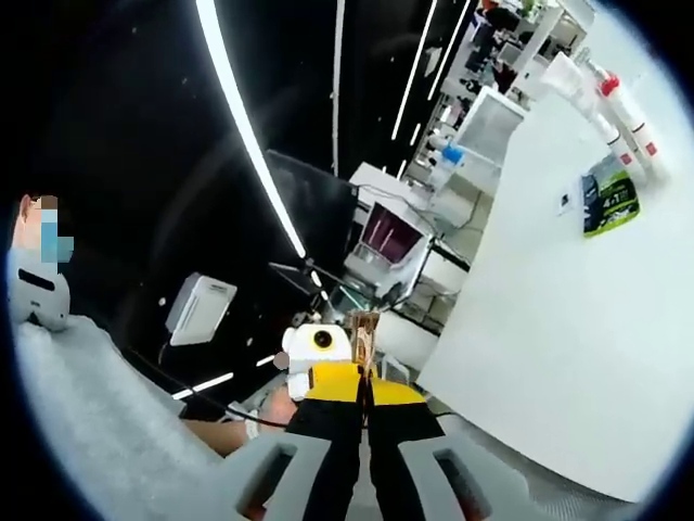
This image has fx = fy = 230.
Prompt: How much extra distance from the camera does point 256,385 have compared with point 343,239?
(A) 11.1ft
(B) 4.2ft
(C) 6.8ft
(D) 2.6ft
Response: A

Prompt: Depth estimate for point 412,278, please.
(A) 2.5ft
(B) 4.6ft
Response: A

Prompt: Depth of point 241,193 from the viewer?
(A) 7.7ft
(B) 5.3ft
Response: A

Prompt: Which is closer to the camera if you compare point 342,160 and point 453,212?
(A) point 453,212
(B) point 342,160
Response: A

Prompt: How far off is point 241,193 from point 256,385?
(A) 149.5ft
(B) 68.0ft
(C) 31.0ft
(D) 14.1ft
Response: D

Prompt: Find the distance between point 549,335 and the camera.
(A) 0.2ft
(B) 0.4ft
(C) 0.1ft
(D) 0.7ft
Response: D

Prompt: So how far is point 343,239 from point 453,212?
(A) 9.9ft
(B) 16.6ft
(C) 5.9ft
(D) 27.9ft
Response: A

